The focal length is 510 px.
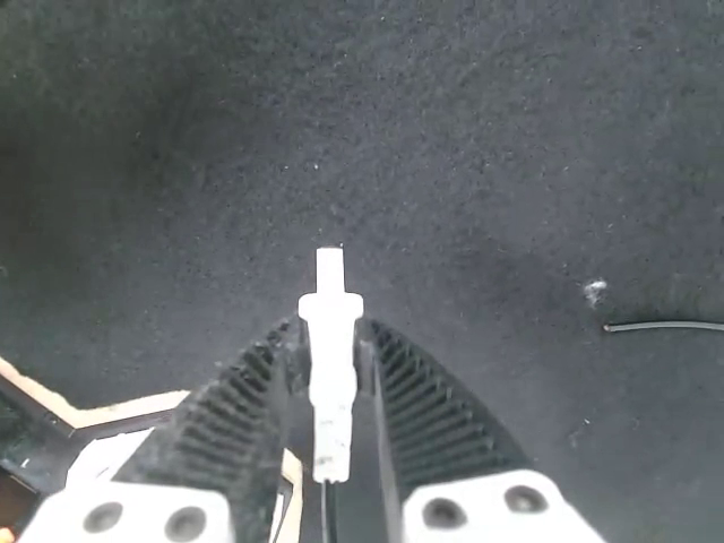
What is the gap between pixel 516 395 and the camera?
23.8 cm

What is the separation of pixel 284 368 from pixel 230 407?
0.019 m

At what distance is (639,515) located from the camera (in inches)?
10.52

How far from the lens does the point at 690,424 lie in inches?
9.80

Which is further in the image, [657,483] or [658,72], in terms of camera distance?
[657,483]

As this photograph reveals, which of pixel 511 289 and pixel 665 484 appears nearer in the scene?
pixel 511 289

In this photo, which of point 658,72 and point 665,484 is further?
point 665,484

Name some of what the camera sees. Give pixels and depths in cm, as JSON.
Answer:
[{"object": "slim white plug", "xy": [329, 296], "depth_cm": 12.8}]

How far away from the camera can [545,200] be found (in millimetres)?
209

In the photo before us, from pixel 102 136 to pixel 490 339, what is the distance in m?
0.178

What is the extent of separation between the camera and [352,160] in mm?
200

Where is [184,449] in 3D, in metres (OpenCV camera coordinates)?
(-0.028, 0.030, 0.084)

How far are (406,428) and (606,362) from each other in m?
0.180

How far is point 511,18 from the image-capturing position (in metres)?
0.186

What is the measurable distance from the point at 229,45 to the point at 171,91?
1.07 inches

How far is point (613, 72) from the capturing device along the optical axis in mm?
194

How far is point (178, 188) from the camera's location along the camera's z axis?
20.1 centimetres

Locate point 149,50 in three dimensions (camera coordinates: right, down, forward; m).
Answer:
(-0.074, -0.077, 0.185)
